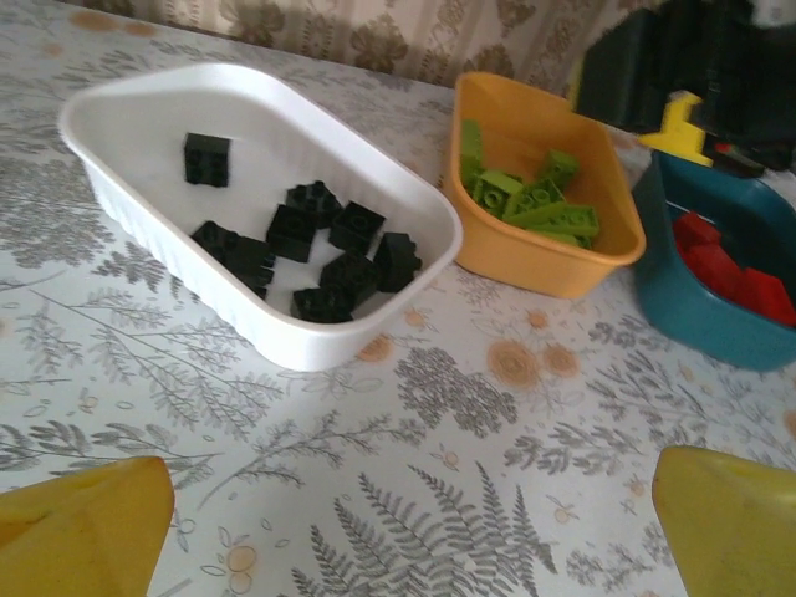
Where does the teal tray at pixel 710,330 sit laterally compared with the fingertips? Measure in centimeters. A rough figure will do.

24 cm right

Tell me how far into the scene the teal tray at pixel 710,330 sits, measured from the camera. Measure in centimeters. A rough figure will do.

38 cm

